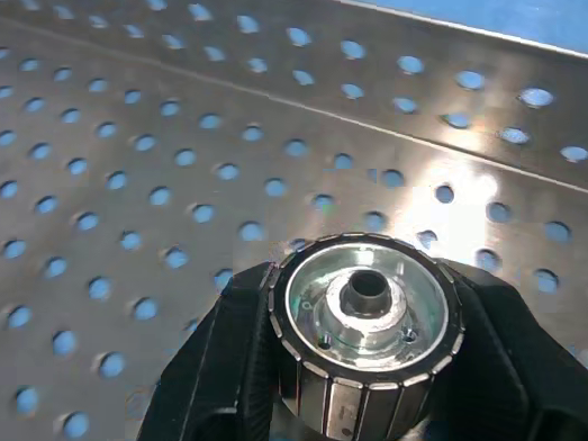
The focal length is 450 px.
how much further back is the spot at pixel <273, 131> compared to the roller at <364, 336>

6.9 cm

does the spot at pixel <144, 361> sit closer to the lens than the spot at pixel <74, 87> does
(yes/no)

yes

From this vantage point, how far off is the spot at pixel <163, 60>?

16.1 cm

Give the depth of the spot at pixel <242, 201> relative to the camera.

13.3 cm

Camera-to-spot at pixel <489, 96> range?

11.8 cm

